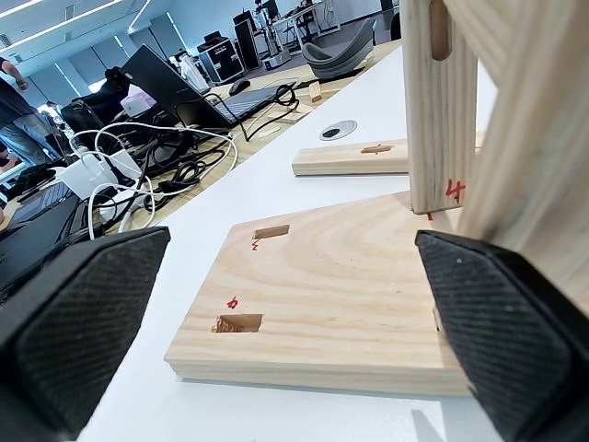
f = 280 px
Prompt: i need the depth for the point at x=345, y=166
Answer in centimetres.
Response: 30.6

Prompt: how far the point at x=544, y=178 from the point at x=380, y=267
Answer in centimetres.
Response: 10.2

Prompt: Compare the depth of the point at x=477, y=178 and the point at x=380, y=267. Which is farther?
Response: point at x=380, y=267

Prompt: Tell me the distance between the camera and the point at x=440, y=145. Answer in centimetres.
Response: 16.6

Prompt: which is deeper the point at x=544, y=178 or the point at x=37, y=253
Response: point at x=37, y=253

